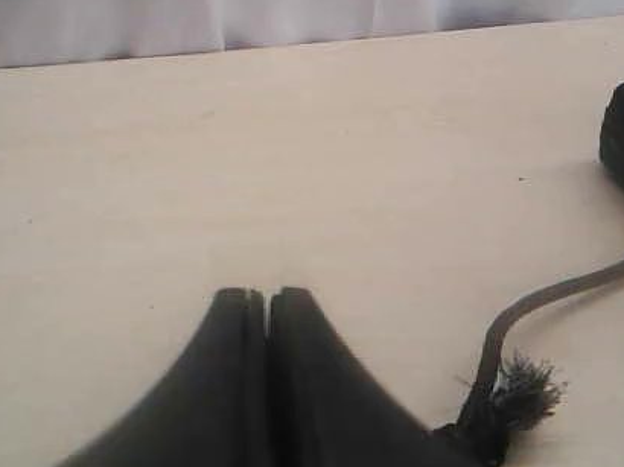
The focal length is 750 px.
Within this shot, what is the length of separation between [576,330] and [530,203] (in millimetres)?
108

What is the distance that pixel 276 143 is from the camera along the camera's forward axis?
0.53 meters

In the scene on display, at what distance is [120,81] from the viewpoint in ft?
1.99

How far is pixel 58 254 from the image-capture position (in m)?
0.43

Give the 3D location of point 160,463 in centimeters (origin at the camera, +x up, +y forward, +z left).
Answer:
(-2.1, 7.0, 1.4)

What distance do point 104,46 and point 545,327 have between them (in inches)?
17.19

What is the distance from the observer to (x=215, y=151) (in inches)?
20.43

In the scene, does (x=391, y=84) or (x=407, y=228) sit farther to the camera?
(x=391, y=84)

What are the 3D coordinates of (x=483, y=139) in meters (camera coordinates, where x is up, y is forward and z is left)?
(0.066, 0.529, -0.120)

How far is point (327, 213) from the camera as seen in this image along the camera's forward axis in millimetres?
461

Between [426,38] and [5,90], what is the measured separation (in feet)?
1.20

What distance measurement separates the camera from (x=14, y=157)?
1.683ft

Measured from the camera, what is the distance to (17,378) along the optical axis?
35.8 centimetres

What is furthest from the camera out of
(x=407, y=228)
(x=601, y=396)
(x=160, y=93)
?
(x=160, y=93)

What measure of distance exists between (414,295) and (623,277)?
0.11 m

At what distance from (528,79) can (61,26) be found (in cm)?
38.7

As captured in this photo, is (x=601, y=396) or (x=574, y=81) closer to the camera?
(x=601, y=396)

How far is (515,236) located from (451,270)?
51 mm

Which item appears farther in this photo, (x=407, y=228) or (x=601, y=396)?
(x=407, y=228)

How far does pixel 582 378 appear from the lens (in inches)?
14.19

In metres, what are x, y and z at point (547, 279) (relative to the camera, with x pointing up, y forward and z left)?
(-0.024, 0.413, -0.126)

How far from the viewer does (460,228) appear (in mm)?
448

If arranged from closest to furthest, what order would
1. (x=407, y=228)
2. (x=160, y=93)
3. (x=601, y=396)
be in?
(x=601, y=396)
(x=407, y=228)
(x=160, y=93)
